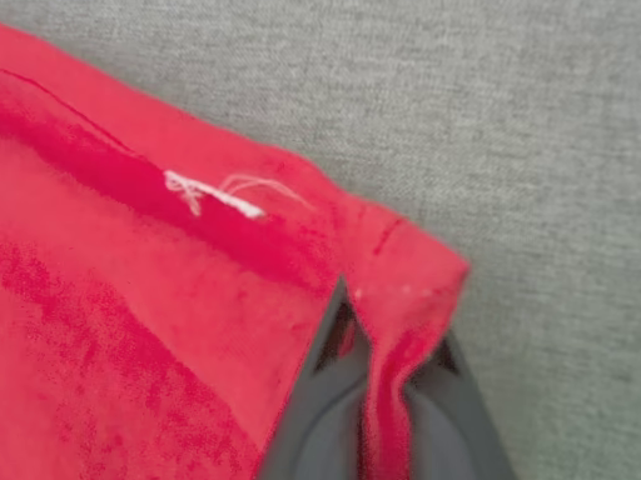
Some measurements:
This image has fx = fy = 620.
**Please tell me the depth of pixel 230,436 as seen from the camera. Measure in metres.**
0.136m

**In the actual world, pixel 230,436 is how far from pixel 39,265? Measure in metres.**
0.070m

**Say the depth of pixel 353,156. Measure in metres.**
0.143m

